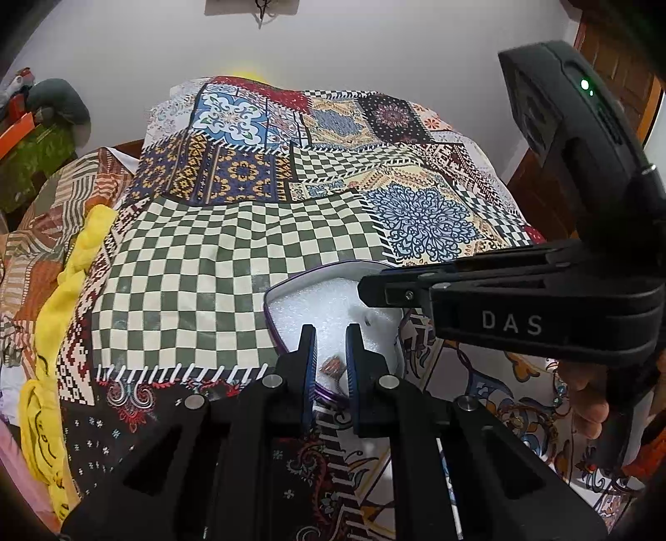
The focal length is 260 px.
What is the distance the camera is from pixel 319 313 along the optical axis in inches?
6.59

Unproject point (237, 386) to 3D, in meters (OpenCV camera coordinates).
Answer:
(-0.062, 0.077, 0.144)

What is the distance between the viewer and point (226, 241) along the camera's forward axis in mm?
207

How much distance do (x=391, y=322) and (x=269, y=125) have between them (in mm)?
374

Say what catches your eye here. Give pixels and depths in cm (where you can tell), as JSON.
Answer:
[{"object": "yellow cloth", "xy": [71, 275]}, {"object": "wooden door", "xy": [616, 54]}, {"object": "red-stone ring", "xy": [332, 365]}, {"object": "purple-rimmed jewelry box", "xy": [291, 287], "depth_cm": 17.0}]

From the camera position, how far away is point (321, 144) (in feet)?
1.356

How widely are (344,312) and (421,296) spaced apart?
0.069m

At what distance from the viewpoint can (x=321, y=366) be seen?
0.458ft

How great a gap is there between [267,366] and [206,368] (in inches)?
1.65

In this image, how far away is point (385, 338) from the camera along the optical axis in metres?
0.151

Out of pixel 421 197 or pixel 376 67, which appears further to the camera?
pixel 376 67

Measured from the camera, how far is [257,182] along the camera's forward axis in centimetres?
30.8

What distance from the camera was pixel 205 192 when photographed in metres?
0.269

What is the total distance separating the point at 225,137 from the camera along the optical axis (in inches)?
12.65

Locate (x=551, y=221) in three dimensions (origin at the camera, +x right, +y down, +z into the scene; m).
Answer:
(1.476, -0.315, 1.243)

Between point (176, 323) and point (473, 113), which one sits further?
point (473, 113)

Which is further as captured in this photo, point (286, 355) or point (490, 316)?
point (286, 355)

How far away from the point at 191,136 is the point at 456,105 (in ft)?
5.155
